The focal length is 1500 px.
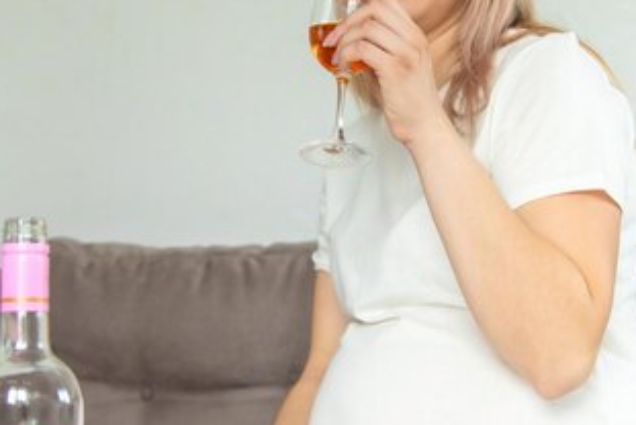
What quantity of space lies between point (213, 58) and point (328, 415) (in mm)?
1304

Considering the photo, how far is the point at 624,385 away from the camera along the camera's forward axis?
1.54m

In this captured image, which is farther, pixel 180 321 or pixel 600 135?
pixel 180 321

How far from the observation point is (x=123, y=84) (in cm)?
282

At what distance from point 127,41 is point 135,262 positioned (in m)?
0.55

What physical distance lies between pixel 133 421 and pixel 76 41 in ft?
2.73

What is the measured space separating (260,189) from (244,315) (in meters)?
0.44

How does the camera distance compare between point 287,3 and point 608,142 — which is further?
point 287,3

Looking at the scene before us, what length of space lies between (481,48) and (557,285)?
0.36m

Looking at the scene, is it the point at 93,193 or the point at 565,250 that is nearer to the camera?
the point at 565,250

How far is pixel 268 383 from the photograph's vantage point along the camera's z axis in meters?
2.33

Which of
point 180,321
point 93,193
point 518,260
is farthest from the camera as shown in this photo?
point 93,193

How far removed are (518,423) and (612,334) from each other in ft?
0.56

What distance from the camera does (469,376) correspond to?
4.93 ft

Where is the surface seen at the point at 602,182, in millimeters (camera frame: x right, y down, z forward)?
(286, -30, 1505)

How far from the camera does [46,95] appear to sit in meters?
2.85

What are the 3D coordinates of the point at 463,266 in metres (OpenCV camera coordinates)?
(0.14, 0.05, 1.45)

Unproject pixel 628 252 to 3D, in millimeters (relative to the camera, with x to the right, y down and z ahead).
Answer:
(344, 44, 1656)

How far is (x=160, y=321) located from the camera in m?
2.38

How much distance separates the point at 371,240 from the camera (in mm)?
1708

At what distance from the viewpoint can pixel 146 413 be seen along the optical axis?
237 centimetres

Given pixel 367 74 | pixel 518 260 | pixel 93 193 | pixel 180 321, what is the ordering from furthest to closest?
1. pixel 93 193
2. pixel 180 321
3. pixel 367 74
4. pixel 518 260

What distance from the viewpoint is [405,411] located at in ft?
4.93
